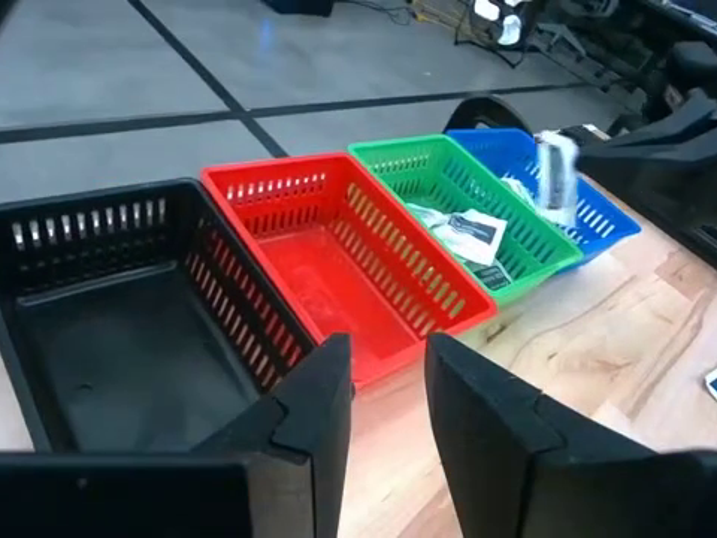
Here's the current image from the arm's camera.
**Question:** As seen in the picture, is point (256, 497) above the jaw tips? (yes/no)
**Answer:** no

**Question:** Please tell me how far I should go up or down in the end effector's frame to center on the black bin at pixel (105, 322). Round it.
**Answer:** down by 2 in

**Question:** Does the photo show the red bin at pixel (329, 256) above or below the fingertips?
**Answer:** above

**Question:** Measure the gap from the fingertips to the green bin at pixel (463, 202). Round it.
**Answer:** about 12 in

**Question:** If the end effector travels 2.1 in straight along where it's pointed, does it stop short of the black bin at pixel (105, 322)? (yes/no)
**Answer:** yes

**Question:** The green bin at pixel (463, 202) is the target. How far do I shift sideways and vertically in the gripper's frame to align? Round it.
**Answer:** right by 3 in and down by 1 in

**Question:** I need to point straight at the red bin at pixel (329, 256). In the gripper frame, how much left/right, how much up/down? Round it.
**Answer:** left by 1 in and down by 2 in

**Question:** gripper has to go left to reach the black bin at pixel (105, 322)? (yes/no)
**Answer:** yes

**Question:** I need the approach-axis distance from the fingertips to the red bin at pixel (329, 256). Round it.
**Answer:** about 9 in

